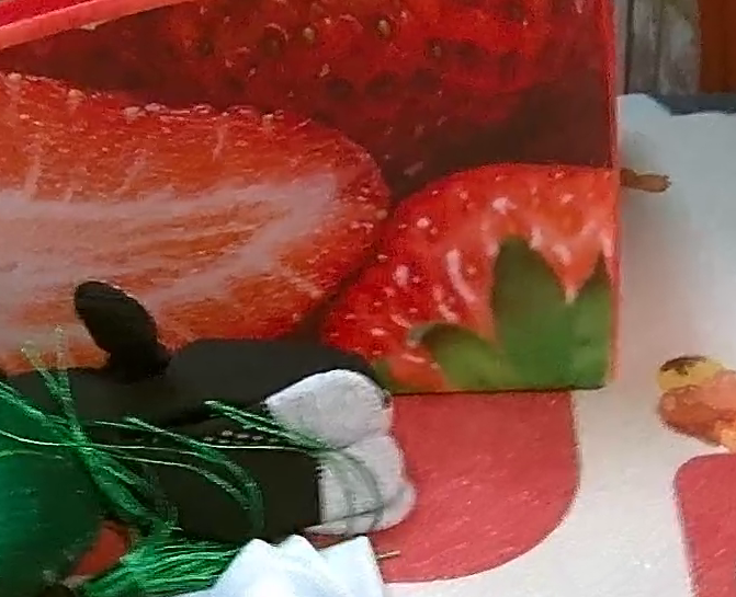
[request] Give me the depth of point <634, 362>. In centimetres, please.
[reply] 24.4
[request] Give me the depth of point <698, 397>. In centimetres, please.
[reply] 22.4
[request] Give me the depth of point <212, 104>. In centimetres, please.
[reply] 20.3
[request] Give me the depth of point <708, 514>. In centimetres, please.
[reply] 18.5
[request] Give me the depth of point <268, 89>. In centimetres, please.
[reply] 20.0
